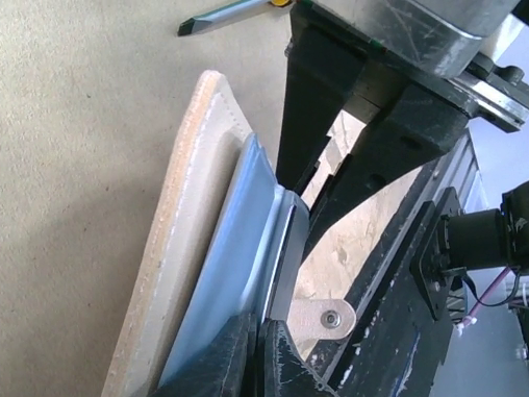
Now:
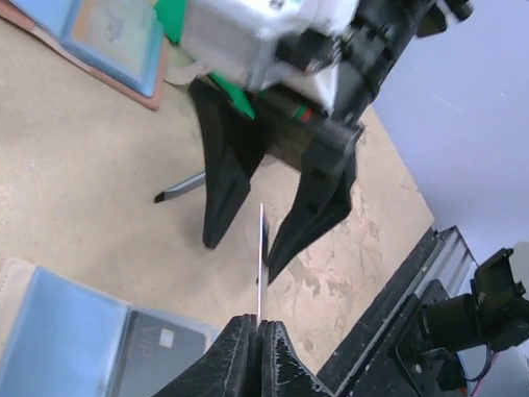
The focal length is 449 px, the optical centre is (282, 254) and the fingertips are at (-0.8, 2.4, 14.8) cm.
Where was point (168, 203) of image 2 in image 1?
[196, 37]
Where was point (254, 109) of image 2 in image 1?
out of view
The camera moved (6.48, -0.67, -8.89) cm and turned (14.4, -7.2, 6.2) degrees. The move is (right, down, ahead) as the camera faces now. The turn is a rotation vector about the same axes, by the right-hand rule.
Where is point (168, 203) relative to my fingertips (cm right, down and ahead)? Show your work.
In image 1: (196, 37)
Lens distortion: small
Corrected for the turn = (196, 37) rotated by (-14.4, 7.2, -6.2) degrees = (243, 172)
Parallax in x = 243 - 168 = 75 px
Pixels from centre = 243 - 282 = -39 px
Depth = (focal length · move right - pixels from centre · move ahead) / parallax = (449 · 6.48 - (-39) · (-8.89)) / 75 = (2909.52 - 346.71) / 75 = 2562.81 / 75 = 34.2 cm
Right of the camera = (x - centre x) · depth / focal length = (168 - 282) · 34.2 / 449 = -8.7 cm
Down from the camera = (y - centre y) · depth / focal length = (203 - 254) · 34.2 / 449 = -3.9 cm
Offset = (right, down, depth) - fingertips = (-8.7, -3.9, 34.2) - (-0.8, 2.4, 14.8) = (-7.9, -6.3, 19.4) cm
Between the fingers? no
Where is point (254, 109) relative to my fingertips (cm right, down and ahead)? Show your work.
In image 1: out of view, so can't triangulate
Depth ≈ 24.6 cm
Right of the camera = (x - centre x) · depth / focal length = (254 - 282) · 24.6 / 449 = -1.5 cm
Down from the camera = (y - centre y) · depth / focal length = (109 - 254) · 24.6 / 449 = -7.9 cm
Offset = (right, down, depth) - fingertips = (-1.5, -7.9, 24.6) - (-0.8, 2.4, 14.8) = (-0.7, -10.3, 9.8) cm
Between the fingers? no
